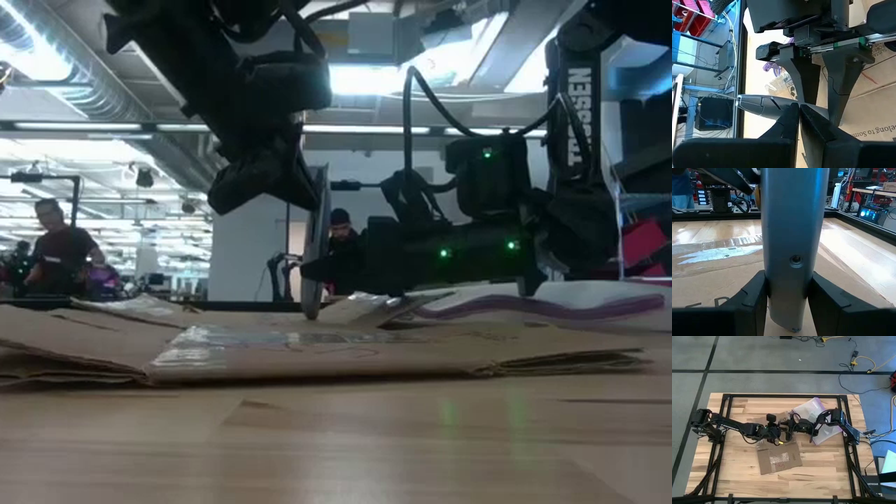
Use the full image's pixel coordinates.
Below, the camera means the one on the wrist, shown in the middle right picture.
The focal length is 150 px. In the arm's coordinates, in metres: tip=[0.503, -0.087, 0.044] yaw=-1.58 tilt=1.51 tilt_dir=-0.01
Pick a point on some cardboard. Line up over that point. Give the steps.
Cardboard: at (695, 275)
Where the gripper would land: (785, 328)
Error right in the image ≈ -0.116 m
Error up in the image ≈ 0.080 m
Image right, in the arm's axes = (cos(yaw), sin(yaw)) = (cos(-1.58), sin(-1.58)) = (-0.009, -1.000)
Image up, in the arm's axes = (-sin(yaw), cos(yaw)) = (1.000, -0.009)
Move = error right × image right + error up × image up = -0.116 × (-0.009, -1.000) + 0.080 × (1.000, -0.009) = (0.081, 0.115) m
Target = tip + move = (0.503, -0.087) + (0.081, 0.115) = (0.584, 0.028) m
Distance to move = √(0.081² + 0.115²) = 0.141 m
Lined up before moving (within 0.02 m)? 0.141 ≥ 0.02, so no
